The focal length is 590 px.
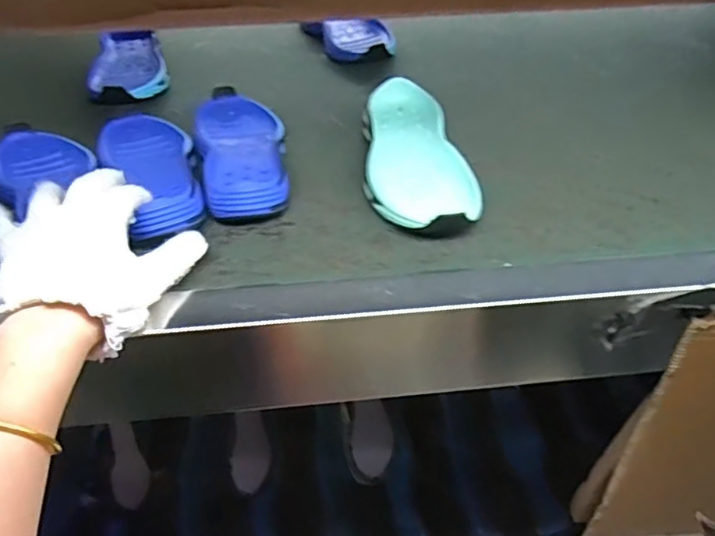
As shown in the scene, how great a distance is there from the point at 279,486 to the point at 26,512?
0.523 metres

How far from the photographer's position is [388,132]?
1.858 ft

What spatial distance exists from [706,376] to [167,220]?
0.745 meters

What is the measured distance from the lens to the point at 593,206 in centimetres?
51.9

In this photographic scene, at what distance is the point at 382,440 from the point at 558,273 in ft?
1.592

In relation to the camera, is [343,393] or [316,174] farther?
[343,393]

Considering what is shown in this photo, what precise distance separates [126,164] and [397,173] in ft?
0.816

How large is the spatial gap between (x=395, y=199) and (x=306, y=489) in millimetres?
492

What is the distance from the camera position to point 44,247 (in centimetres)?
39.2

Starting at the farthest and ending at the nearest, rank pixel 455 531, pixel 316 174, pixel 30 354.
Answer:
1. pixel 455 531
2. pixel 316 174
3. pixel 30 354

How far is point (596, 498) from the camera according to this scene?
64.7 cm

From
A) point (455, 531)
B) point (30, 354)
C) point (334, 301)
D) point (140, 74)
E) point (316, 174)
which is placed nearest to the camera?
point (30, 354)

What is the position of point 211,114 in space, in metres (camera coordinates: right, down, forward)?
(-0.150, -0.156, 0.612)

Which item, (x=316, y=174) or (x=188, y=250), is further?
(x=316, y=174)

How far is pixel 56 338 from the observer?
331 millimetres

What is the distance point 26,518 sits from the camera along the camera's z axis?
0.300 metres

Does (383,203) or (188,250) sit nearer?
(188,250)

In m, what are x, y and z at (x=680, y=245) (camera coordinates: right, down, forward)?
(0.253, -0.017, 0.474)

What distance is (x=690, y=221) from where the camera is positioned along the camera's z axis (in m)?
0.498

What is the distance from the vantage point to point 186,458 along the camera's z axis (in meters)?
0.826

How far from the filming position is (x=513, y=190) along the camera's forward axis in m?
0.531

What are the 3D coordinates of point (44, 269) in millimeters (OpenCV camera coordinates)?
(-202, 1, 374)

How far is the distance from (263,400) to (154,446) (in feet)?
0.624
